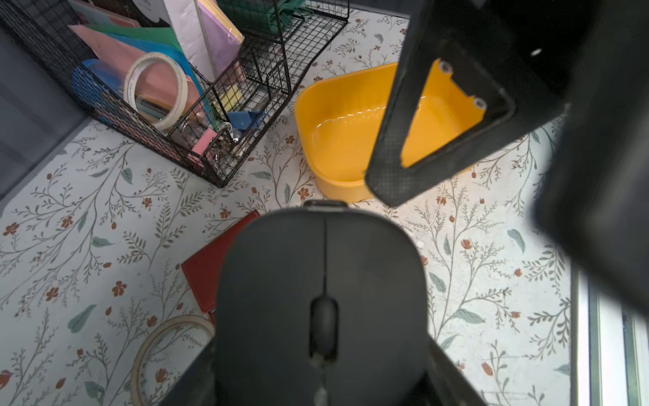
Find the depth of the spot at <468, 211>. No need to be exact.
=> It's about 36 centimeters away.
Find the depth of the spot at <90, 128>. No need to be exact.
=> It's about 44 centimeters away.
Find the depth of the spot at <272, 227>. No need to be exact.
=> It's about 7 centimeters away.
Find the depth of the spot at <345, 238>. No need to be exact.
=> It's about 7 centimeters away.
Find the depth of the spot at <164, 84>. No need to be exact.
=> It's about 36 centimeters away.
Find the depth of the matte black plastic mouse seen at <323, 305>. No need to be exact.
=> It's about 7 centimeters away.
